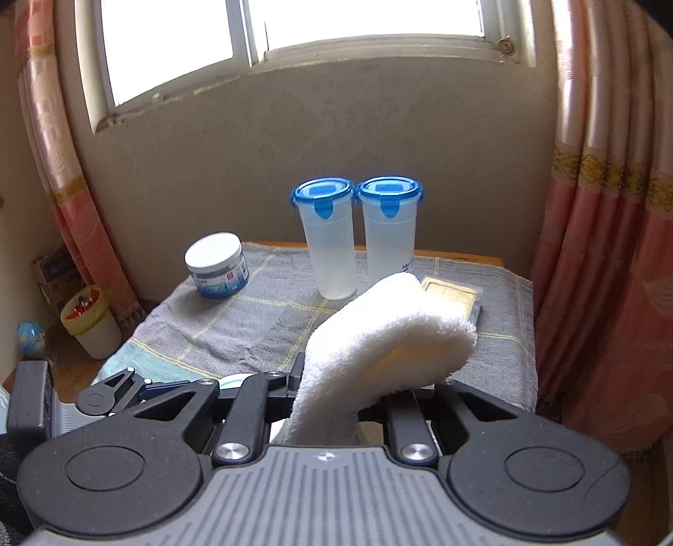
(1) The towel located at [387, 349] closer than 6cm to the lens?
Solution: No.
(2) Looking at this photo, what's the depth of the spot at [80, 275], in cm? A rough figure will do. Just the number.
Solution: 117
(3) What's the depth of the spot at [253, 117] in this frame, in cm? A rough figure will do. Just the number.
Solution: 70
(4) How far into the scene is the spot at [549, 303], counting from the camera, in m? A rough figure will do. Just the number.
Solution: 0.56
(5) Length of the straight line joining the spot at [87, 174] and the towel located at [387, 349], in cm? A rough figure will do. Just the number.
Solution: 149
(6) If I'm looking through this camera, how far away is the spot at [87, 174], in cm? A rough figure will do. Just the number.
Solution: 100
